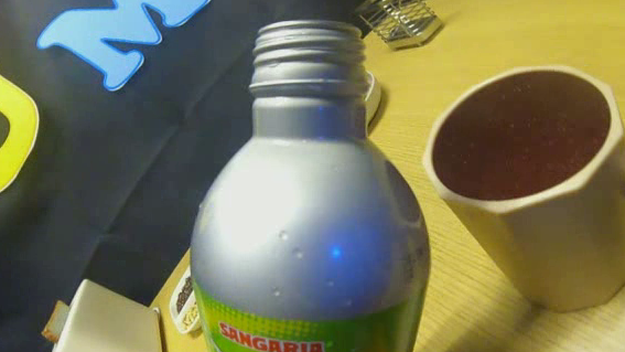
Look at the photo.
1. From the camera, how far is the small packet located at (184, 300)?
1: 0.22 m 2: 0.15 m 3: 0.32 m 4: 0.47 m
4
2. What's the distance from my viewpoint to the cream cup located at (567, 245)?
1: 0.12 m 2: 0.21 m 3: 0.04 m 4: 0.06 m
1
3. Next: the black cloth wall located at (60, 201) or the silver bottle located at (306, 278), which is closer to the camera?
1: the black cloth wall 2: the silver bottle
2
